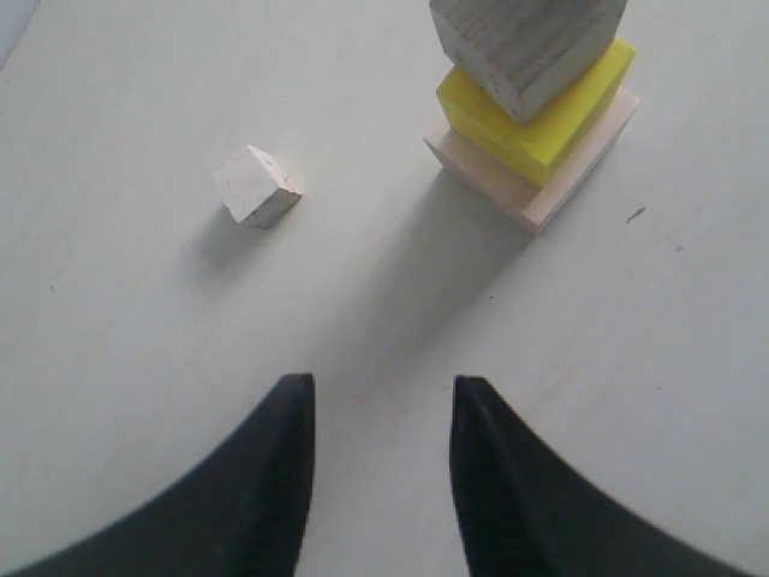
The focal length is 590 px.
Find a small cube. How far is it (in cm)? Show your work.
Location: (255, 189)
Edges: (230, 160), (279, 218)
Apparent span = sqrt((279 - 230)^2 + (218 - 160)^2) = 76 px
Real span: about 5.3 cm
Distance from the camera = focal length * real span / apparent span = 590 * 5.3 / 76 = 41.1 cm
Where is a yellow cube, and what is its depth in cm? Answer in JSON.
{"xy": [537, 147], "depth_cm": 25.3}
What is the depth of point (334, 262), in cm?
42.1
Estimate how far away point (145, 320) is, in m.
0.457
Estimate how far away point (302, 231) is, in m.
0.428
